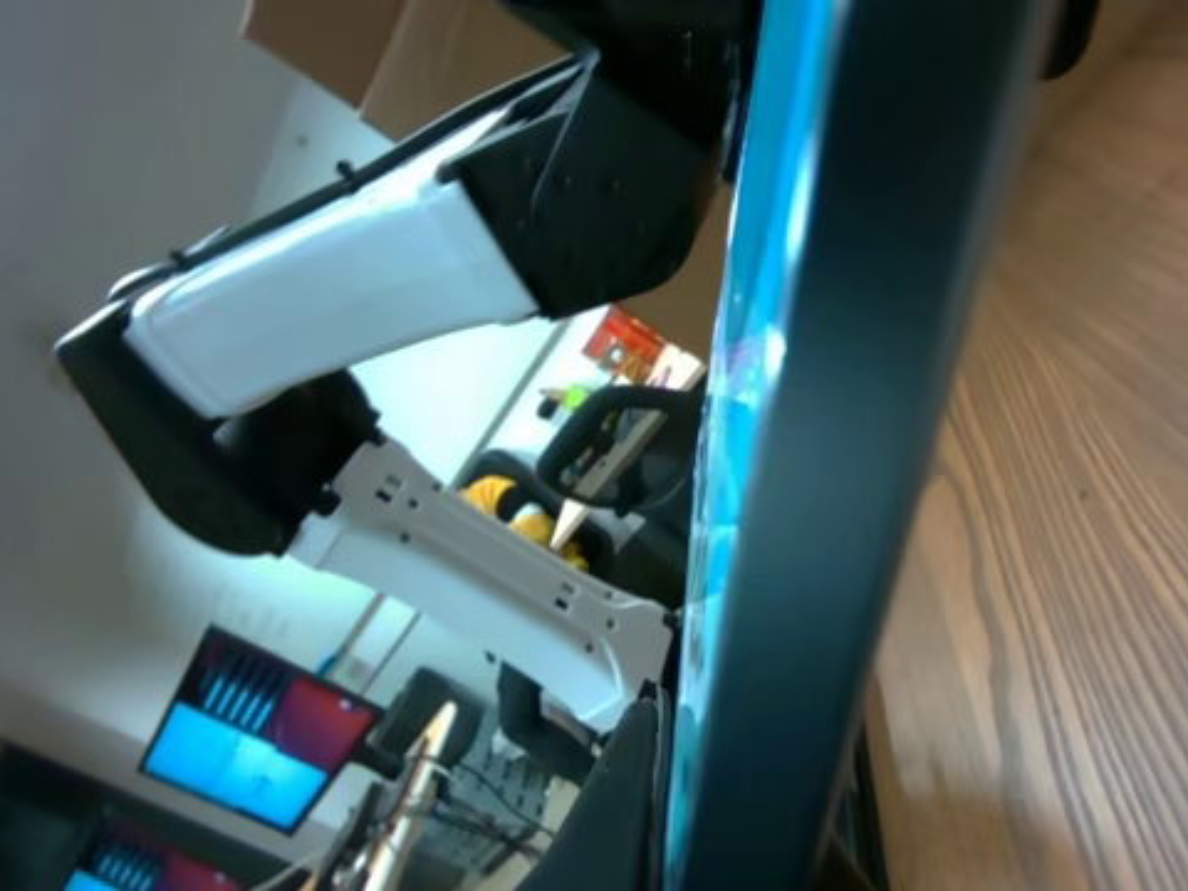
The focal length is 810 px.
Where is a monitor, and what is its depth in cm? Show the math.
Pixel: (266, 728)
Edge pixels: (173, 696), (335, 777)
Size in the image = √((335 − 173)² + (777 − 696)²) = 181 px
Physical size ≈ 32.4 cm
Depth = focal length × physical size / size in the image = 810 × 32.4 / 181 = 145.0 cm
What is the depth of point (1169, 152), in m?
0.59
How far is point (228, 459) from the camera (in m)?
0.34
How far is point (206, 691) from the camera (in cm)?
143.5
